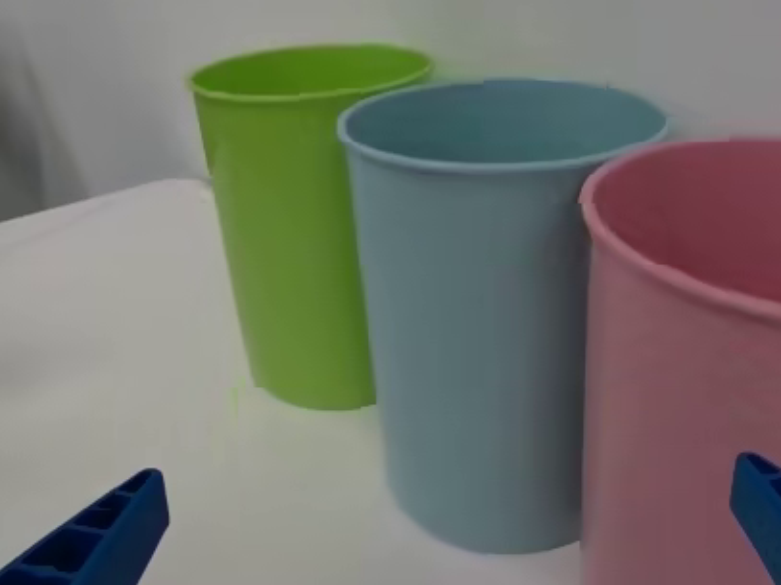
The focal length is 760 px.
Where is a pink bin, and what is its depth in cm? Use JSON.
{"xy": [684, 534], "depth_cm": 25.3}
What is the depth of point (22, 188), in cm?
191.1
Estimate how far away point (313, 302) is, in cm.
48.8
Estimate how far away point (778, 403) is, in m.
0.209
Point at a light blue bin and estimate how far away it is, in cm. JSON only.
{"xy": [484, 304], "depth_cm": 33.6}
